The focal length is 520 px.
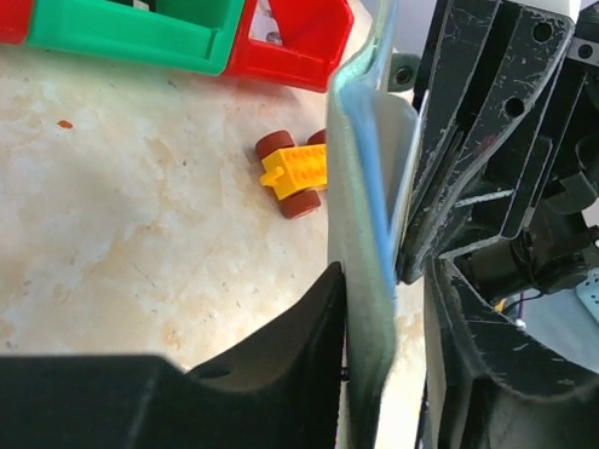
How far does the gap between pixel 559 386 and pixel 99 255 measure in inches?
10.12

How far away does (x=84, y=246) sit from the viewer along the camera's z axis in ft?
0.924

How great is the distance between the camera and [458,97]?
0.662 feet

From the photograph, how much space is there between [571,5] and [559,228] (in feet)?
0.999

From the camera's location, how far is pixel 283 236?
15.22 inches

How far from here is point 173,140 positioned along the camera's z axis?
1.149ft

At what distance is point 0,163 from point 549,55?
0.252 m

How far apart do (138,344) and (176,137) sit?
136 mm

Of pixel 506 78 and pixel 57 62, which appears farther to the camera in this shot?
pixel 57 62

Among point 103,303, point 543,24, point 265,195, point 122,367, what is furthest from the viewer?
point 265,195

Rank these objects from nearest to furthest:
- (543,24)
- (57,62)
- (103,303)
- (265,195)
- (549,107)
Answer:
(543,24) < (549,107) < (103,303) < (57,62) < (265,195)

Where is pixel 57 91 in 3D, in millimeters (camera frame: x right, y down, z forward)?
(-129, -73, 307)

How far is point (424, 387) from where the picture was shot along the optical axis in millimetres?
430

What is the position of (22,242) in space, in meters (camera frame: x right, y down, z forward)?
(-0.124, 0.008, 0.263)

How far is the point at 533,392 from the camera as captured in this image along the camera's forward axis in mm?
64

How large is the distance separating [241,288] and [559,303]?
58.9 centimetres

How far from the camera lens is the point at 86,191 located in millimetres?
295

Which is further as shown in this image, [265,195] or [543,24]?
[265,195]

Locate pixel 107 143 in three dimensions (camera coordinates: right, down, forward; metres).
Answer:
(-0.106, -0.046, 0.315)

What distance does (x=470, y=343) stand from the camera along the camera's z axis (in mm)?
84

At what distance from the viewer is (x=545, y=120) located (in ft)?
0.748

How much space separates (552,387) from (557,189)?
0.291 meters

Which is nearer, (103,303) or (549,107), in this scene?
(549,107)
